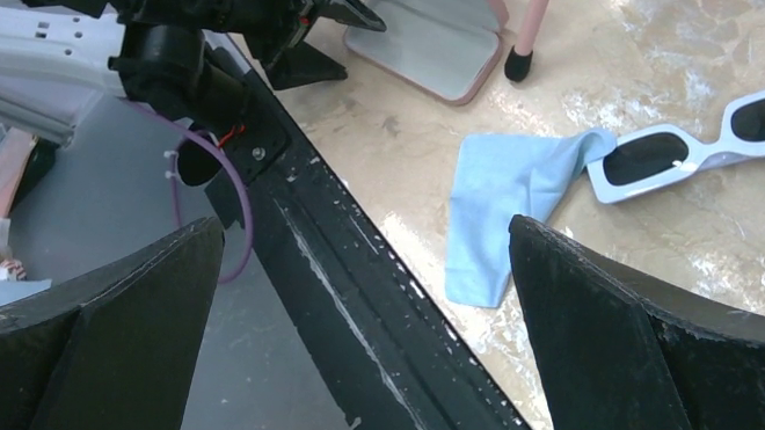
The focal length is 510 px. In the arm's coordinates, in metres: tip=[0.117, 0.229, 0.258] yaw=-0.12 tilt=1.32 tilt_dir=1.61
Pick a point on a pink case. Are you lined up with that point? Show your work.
Pink case: at (437, 2)
Going straight down, the gripper lands at: (556, 343)
Gap right in the picture ≈ -0.043 m
Gap up in the picture ≈ 0.279 m
Picture right, in the arm's axes = (cos(yaw), sin(yaw)) = (cos(-0.12), sin(-0.12)) = (0.993, -0.120)
Picture up, in the arm's axes = (-sin(yaw), cos(yaw)) = (0.120, 0.993)
Move = gap right × picture right + gap up × picture up = -0.043 × (0.993, -0.120) + 0.279 × (0.120, 0.993) = (-0.009, 0.282) m
New position = tip + move = (0.117, 0.229) + (-0.009, 0.282) = (0.108, 0.511) m
Distance to move = √((-0.009)² + 0.282²) = 0.282 m
Lined up (within 0.02 m)? 0.282 ≥ 0.02, so no
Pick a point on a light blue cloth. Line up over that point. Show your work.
Light blue cloth: at (518, 170)
Going straight down, the gripper lands at: (556, 343)
Gap right in the picture ≈ -0.006 m
Gap up in the picture ≈ 0.125 m
Picture right, in the arm's axes = (cos(yaw), sin(yaw)) = (cos(-0.12), sin(-0.12)) = (0.993, -0.120)
Picture up, in the arm's axes = (-sin(yaw), cos(yaw)) = (0.120, 0.993)
Move = gap right × picture right + gap up × picture up = -0.006 × (0.993, -0.120) + 0.125 × (0.120, 0.993) = (0.009, 0.125) m
New position = tip + move = (0.117, 0.229) + (0.009, 0.125) = (0.126, 0.354) m
Distance to move = √(0.009² + 0.125²) = 0.125 m
Lined up already (within 0.02 m)? 0.125 ≥ 0.02, so no
